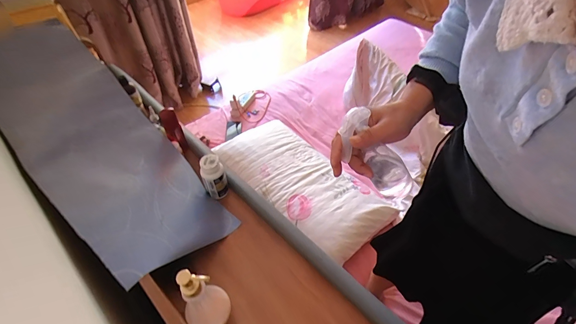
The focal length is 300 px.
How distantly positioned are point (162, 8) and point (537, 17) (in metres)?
1.833

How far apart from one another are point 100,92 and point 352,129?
64.9 cm

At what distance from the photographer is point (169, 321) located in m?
0.462

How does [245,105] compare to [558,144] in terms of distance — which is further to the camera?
[245,105]

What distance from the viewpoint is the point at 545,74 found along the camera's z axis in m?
0.206

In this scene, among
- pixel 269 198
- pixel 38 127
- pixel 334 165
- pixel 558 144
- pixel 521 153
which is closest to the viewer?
pixel 558 144

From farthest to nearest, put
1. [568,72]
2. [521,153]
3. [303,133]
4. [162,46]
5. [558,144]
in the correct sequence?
[162,46] > [303,133] > [521,153] > [558,144] > [568,72]

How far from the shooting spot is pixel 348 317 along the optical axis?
579 mm

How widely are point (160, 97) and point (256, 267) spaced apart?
1.673 m

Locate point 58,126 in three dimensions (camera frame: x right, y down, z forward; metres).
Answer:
(-0.499, -0.077, 0.658)

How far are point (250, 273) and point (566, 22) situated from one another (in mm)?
571

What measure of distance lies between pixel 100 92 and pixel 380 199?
3.081ft

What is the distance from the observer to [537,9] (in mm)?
189

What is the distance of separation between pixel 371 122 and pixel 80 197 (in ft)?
1.787

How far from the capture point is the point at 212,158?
65.0 centimetres

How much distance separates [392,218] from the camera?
1.113 meters

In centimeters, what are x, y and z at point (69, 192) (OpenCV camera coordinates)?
(-41.3, 5.7, 57.3)

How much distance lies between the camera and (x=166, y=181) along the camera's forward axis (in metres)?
0.653

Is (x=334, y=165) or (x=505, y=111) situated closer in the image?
(x=505, y=111)

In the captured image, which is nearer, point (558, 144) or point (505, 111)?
point (558, 144)

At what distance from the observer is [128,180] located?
2.074ft

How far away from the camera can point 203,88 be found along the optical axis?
2.308 m

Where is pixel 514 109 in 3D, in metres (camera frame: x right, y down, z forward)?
(0.185, -0.042, 0.247)
